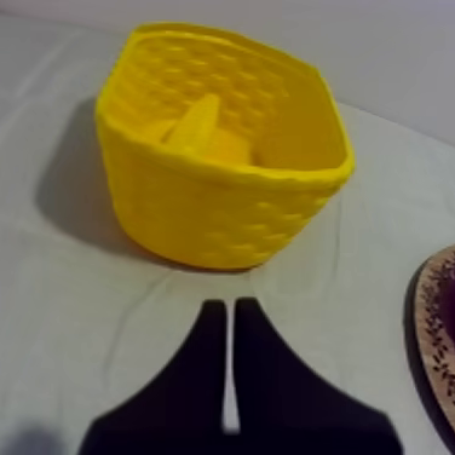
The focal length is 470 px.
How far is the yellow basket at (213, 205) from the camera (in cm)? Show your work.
Physical size ≈ 17.6 cm
Edges: (100, 94), (323, 205)
Apparent size = √((323 - 100)² + (205 - 94)²) = 249 px
Distance from the camera = focal length × physical size / apparent size = 470 × 17.6 / 249 = 33.2 cm
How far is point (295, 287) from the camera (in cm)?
38.5
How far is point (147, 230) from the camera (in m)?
0.341
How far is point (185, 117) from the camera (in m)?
0.498
